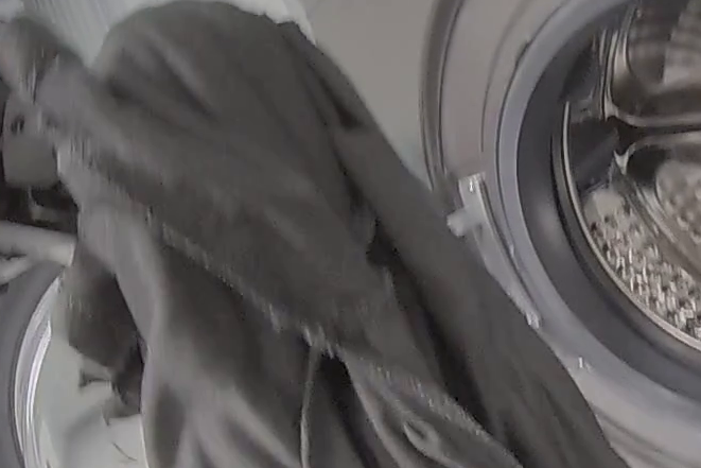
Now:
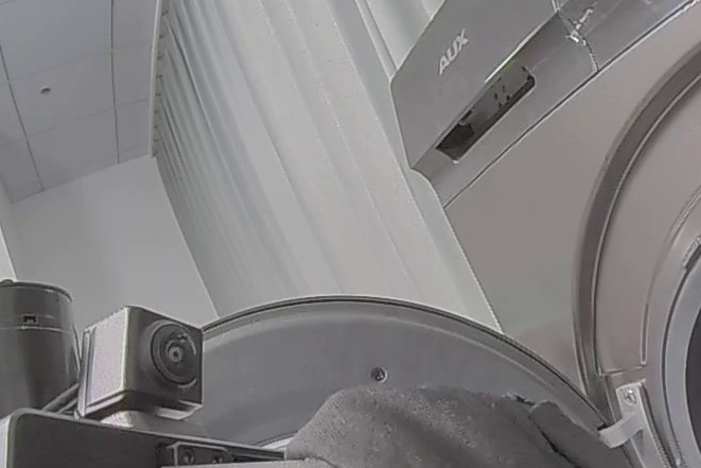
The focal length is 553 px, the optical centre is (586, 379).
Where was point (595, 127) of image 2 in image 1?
out of view
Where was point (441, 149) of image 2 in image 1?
out of view
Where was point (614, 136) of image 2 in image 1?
out of view
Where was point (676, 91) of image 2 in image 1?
out of view
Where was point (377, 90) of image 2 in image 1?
out of view
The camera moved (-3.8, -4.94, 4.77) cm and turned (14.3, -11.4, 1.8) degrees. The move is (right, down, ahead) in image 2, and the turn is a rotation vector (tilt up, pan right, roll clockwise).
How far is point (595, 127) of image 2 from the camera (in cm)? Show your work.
Same point in image 1: out of view, so can't triangulate
Depth ≈ 29.9 cm
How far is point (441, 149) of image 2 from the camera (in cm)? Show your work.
Same point in image 1: out of view, so can't triangulate
Depth ≈ 39.1 cm
